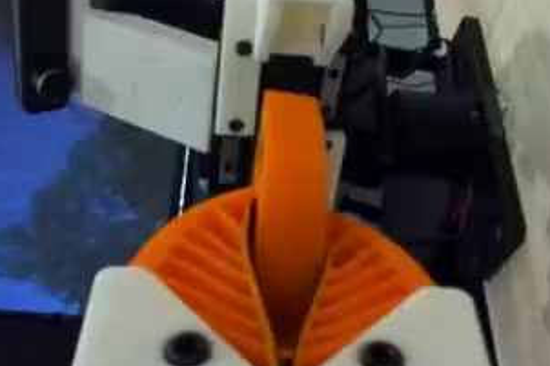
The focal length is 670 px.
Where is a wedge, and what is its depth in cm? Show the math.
Position in the image: (292, 186)
Opposite edges: (252, 223), (328, 223)
Apparent span = 328 - 252 = 76 px
Actual span ≈ 2.0 cm
Distance from the camera = focal length * actual span / apparent span = 670 * 2.0 / 76 = 17.6 cm
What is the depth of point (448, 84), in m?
0.54
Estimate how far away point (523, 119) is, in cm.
42.8
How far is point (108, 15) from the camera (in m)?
0.36
